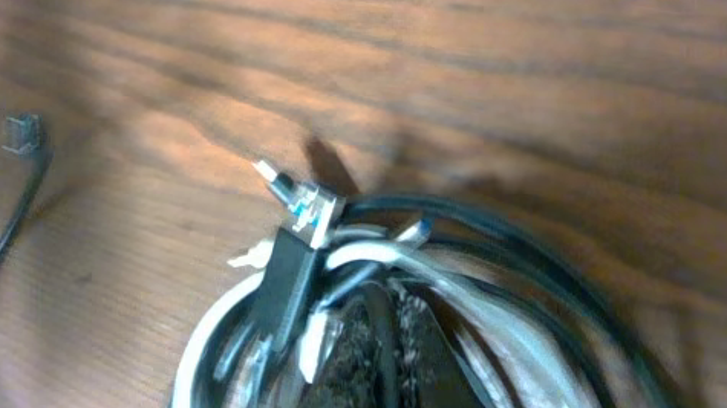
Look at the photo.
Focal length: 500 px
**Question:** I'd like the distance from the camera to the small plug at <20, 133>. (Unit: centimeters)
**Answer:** 21.7 cm

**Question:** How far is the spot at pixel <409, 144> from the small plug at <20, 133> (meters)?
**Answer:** 0.177 m

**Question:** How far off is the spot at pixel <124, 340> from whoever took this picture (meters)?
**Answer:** 0.188 m

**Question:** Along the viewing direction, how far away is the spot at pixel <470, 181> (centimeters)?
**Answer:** 14.0 cm

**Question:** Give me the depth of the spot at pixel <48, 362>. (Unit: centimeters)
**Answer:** 20.4 cm

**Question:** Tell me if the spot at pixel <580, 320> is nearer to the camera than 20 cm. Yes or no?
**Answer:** yes

